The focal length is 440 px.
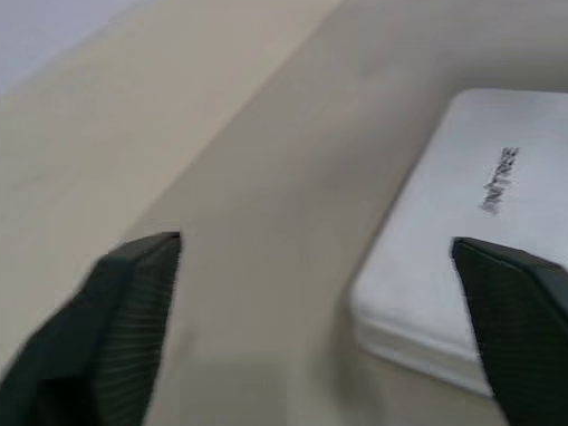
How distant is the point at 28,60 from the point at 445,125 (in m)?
0.525

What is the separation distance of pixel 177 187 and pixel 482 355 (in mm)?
258

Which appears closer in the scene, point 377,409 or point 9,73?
point 377,409

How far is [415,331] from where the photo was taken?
162 millimetres

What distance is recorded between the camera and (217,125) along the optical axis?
0.368 meters

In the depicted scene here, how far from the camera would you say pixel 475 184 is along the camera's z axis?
0.676ft

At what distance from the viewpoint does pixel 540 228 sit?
0.595 ft

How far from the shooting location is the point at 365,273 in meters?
0.185

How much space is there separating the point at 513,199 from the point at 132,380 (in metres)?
0.181

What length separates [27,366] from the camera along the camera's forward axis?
0.195ft

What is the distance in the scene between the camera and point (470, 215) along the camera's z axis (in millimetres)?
193

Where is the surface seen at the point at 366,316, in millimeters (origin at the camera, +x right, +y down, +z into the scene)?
(33, 41, 173)

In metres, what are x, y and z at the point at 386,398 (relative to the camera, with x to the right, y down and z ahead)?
(0.041, 0.074, 0.172)

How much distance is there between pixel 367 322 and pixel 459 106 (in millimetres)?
152

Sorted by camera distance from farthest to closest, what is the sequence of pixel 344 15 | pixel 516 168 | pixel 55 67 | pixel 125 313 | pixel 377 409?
pixel 55 67 > pixel 344 15 > pixel 516 168 > pixel 377 409 > pixel 125 313

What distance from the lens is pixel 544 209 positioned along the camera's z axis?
0.188 m

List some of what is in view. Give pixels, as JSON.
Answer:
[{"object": "case", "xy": [493, 233]}]

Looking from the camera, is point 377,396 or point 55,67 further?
point 55,67
